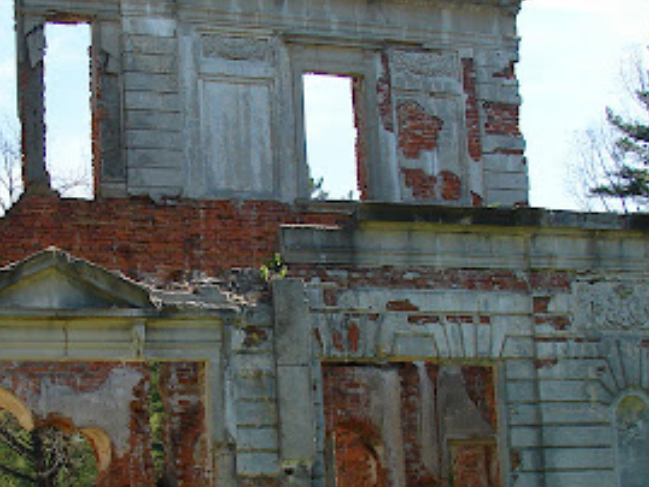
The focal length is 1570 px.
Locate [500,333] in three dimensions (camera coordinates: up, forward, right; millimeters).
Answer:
(-1134, 19768, 2196)

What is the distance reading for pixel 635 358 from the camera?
67.6 ft

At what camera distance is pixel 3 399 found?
21.5 m

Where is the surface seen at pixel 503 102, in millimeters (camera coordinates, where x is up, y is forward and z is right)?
(2343, 26565, 2964)

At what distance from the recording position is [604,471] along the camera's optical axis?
20.0m

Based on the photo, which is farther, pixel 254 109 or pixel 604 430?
pixel 254 109

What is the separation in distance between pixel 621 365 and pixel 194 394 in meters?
6.64

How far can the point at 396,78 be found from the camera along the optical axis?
25883 millimetres

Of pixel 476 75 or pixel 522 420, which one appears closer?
pixel 522 420

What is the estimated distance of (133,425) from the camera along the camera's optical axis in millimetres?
23904

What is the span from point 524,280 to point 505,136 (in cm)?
679

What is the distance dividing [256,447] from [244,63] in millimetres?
8708

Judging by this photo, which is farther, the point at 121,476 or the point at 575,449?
the point at 121,476

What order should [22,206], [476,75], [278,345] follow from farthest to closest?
[476,75]
[22,206]
[278,345]

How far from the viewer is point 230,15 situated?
2471cm

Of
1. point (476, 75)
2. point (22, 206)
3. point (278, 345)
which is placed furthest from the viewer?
point (476, 75)

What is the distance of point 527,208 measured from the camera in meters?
19.9

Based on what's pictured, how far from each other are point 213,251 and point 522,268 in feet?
17.7

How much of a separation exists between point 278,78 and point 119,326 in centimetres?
848

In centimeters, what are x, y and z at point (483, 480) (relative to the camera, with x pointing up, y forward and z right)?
(-410, 2714, 274)

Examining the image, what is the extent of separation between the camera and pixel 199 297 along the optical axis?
1788cm

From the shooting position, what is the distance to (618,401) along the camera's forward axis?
66.9 feet

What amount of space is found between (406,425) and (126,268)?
6758mm
